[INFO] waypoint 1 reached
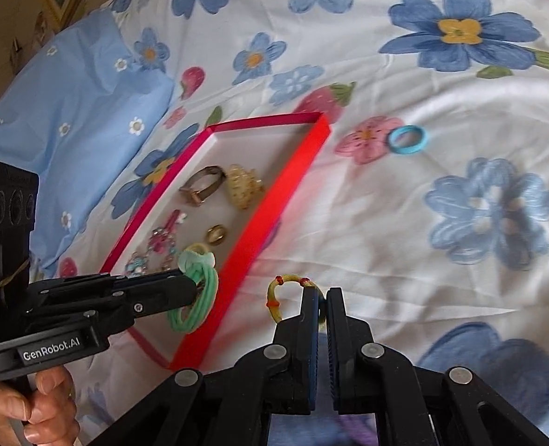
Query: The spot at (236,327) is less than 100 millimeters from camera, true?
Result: No.
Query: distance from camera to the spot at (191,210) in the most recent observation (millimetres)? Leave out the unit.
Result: 345
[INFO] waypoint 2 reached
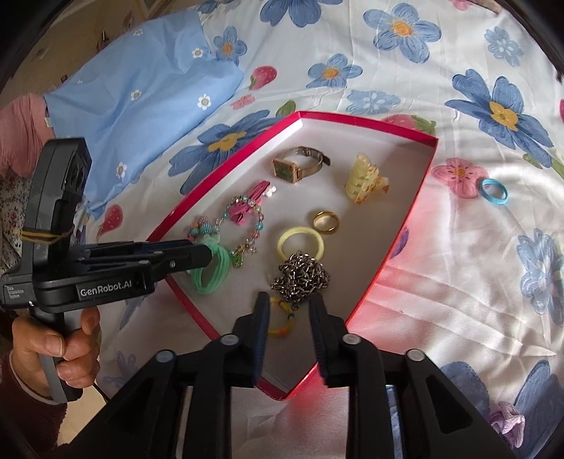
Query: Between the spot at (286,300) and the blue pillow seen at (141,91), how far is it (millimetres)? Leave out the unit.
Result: 847
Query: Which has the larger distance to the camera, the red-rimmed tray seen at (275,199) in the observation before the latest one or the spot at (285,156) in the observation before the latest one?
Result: spot at (285,156) in the observation before the latest one
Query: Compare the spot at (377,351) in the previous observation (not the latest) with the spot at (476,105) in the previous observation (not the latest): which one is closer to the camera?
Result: spot at (377,351) in the previous observation (not the latest)
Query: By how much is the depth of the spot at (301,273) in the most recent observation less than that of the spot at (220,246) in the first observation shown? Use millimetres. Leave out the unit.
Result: 122
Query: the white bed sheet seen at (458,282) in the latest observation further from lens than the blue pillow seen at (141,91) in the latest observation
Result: No.
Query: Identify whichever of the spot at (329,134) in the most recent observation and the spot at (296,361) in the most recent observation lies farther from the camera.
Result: spot at (329,134) in the most recent observation
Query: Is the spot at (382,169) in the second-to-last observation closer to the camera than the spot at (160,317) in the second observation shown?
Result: No.
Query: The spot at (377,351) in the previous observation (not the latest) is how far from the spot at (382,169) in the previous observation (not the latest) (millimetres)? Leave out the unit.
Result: 208
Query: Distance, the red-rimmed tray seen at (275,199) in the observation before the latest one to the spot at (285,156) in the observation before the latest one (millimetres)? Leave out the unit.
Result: 87
